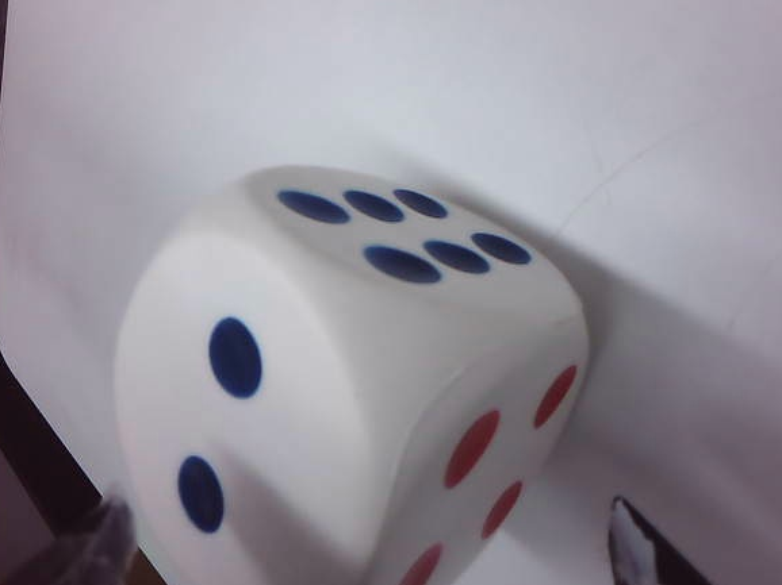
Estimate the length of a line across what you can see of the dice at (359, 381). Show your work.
Physical span ≈ 10.6 cm
Endpoints: (115, 376), (577, 386)
Span in pixels = √((577 - 115)² + (386 - 376)²) = 462 px
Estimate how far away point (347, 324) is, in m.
0.10
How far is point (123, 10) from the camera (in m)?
0.27
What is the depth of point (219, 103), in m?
0.24
